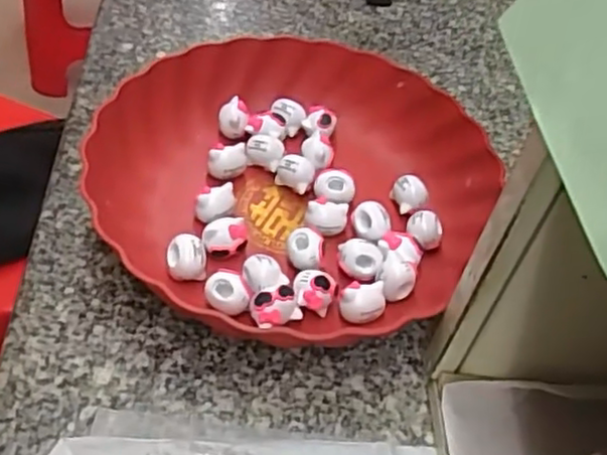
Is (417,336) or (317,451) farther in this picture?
(417,336)

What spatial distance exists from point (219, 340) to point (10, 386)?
106 mm

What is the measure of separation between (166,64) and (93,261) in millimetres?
145

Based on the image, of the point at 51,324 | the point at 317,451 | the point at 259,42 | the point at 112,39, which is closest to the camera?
the point at 317,451

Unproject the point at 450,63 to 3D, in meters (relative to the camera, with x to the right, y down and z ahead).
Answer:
(0.123, -0.137, 0.577)

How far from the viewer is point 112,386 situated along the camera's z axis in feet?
1.13

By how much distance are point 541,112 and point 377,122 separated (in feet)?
1.03

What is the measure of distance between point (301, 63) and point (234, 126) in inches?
2.74

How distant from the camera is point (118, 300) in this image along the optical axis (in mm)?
381

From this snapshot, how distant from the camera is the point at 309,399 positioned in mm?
354

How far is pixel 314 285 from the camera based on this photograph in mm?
372

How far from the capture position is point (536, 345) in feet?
1.09

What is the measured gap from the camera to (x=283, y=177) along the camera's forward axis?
0.45 meters

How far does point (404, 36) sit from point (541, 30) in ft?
1.39

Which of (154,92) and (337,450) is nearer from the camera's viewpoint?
(337,450)

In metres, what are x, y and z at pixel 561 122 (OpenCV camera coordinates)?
(0.064, -0.026, 0.172)

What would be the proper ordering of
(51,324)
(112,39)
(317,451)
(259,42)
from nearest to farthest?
1. (317,451)
2. (51,324)
3. (259,42)
4. (112,39)

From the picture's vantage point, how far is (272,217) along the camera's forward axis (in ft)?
1.42

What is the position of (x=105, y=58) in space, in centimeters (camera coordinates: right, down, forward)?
(-15.4, -13.1, 53.4)

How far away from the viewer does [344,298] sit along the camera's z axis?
0.38 meters

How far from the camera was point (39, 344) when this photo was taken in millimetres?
357

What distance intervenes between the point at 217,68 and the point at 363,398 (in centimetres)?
24.6

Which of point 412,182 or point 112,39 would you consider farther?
point 112,39
